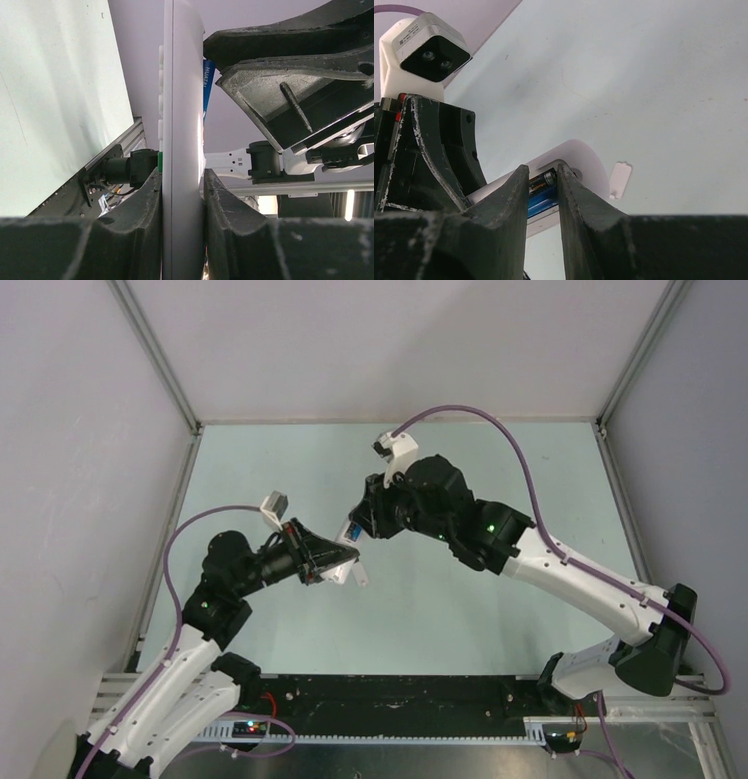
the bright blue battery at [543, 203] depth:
15.2 centimeters
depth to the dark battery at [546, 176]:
15.1 centimeters
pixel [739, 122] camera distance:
40.5 centimeters
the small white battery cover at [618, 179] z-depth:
43.2 centimeters
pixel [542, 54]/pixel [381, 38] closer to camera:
pixel [381, 38]
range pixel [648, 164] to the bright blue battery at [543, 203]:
31.5 centimeters
